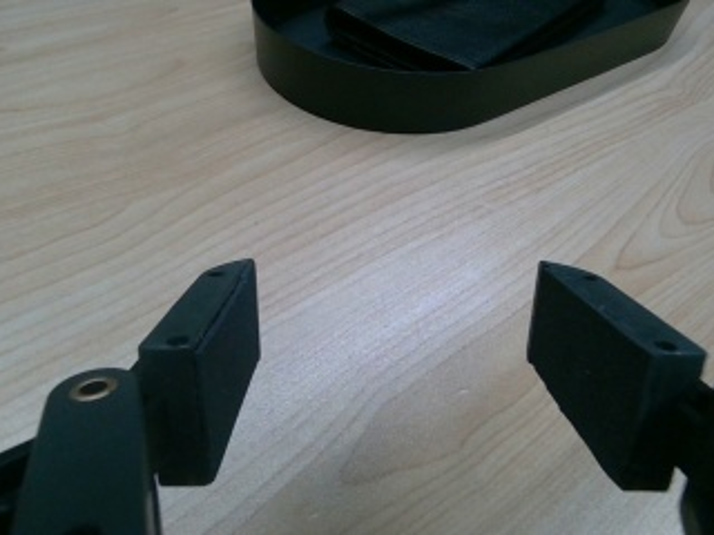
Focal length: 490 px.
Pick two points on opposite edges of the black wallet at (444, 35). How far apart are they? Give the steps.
Physical span: about 13.5 cm
Edges: (333, 35), (561, 35)
Span in the image = 561 - 333 = 228 px
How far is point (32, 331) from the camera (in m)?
0.150
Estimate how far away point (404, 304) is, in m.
0.165
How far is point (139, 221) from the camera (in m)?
0.182
